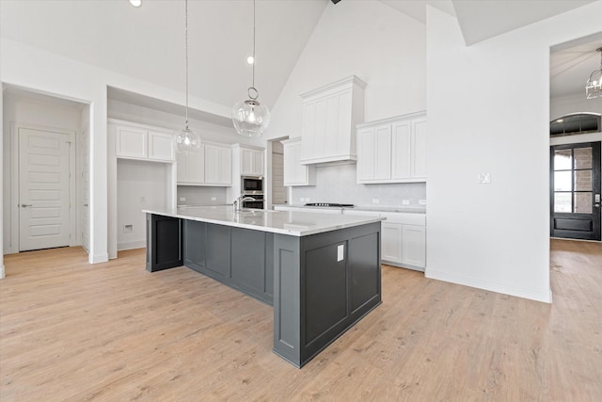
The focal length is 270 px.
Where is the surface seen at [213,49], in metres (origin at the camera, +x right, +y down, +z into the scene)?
(-1.72, -2.96, 5.19)

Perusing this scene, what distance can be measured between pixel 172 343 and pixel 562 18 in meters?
4.71

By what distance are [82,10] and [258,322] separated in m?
4.85

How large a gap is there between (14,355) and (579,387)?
3.71m

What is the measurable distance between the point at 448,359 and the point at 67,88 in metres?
5.89

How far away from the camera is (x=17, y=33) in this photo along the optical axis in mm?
3635

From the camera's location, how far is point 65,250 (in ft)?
17.4

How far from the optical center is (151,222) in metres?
3.91

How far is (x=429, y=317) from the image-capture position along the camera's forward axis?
2.46 m

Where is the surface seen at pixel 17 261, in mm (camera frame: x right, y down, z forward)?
(-4786, 1016, 4480)

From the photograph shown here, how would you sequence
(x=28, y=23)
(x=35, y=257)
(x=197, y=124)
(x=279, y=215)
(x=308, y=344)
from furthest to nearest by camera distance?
(x=197, y=124)
(x=35, y=257)
(x=28, y=23)
(x=279, y=215)
(x=308, y=344)

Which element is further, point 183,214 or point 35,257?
point 35,257

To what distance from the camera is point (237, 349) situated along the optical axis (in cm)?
198

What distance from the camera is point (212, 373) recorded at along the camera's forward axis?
171 centimetres

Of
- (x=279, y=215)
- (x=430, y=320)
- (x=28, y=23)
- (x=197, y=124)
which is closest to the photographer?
(x=430, y=320)

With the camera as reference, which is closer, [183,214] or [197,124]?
[183,214]

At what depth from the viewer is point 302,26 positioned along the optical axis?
5906 millimetres

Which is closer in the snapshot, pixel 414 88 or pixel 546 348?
pixel 546 348

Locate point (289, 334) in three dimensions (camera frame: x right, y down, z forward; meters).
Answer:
(-0.08, 0.93, 1.86)

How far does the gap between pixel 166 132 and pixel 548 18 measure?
600 cm

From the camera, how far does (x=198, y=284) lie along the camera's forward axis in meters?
3.37

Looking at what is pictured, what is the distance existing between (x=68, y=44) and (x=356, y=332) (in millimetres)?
5511

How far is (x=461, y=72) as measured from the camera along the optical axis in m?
3.32
